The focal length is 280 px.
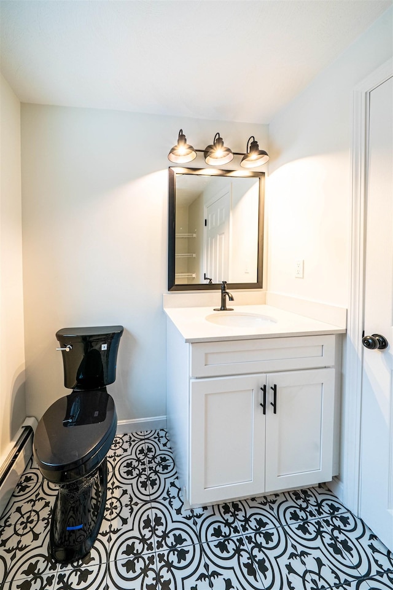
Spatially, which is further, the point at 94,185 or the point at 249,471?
the point at 94,185

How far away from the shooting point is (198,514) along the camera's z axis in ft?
4.36

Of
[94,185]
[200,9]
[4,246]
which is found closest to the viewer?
[200,9]

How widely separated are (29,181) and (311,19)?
168cm

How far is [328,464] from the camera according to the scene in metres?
1.38

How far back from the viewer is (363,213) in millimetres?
1241

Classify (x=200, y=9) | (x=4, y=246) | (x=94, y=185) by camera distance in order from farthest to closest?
(x=94, y=185) > (x=4, y=246) > (x=200, y=9)

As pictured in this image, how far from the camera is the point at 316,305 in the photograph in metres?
1.53

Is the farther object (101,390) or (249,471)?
(101,390)

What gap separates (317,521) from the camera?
4.19 feet

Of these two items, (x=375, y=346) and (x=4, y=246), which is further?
(x=4, y=246)

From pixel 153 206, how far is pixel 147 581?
1867mm

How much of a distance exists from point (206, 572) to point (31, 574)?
2.19 feet

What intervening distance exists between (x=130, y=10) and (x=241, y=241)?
131 centimetres

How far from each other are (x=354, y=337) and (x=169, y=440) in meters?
1.34

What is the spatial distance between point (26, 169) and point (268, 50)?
150 centimetres

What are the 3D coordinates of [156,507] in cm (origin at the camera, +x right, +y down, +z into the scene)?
(-20, 104, 136)

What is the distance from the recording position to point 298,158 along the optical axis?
167 cm

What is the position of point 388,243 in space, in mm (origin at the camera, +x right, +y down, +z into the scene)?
(786, -213, 1140)

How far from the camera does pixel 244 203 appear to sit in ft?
6.58

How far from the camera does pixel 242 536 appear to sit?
1209mm

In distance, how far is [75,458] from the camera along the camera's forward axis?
3.53 feet

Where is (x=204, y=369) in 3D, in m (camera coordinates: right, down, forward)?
(0.03, 0.33, 1.22)
